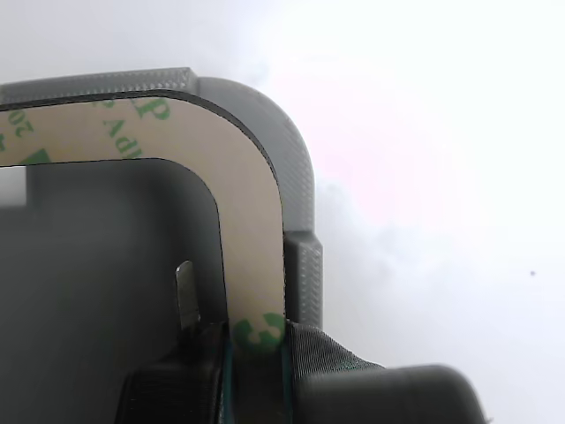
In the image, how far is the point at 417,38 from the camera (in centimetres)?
22.1

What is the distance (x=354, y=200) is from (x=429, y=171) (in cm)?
3.1

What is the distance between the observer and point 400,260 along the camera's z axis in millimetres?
232

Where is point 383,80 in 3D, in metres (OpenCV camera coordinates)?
(0.034, -0.055, 0.222)

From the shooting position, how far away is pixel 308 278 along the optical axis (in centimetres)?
15.2

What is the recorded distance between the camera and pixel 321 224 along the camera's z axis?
22.8 centimetres

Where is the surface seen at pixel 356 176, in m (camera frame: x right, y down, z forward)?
(0.024, -0.019, 0.226)

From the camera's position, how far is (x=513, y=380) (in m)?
0.24

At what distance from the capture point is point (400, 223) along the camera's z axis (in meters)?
0.23

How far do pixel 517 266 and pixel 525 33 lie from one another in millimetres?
98

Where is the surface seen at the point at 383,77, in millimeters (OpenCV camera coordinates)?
(34, -56, 222)

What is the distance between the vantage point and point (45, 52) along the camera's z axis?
0.21 metres

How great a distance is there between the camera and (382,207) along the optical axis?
22.9cm

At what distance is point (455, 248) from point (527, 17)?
103 mm

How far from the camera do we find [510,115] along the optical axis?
0.23 meters

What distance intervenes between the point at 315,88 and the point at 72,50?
96mm

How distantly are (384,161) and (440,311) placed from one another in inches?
2.52

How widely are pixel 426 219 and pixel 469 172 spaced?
0.083 ft
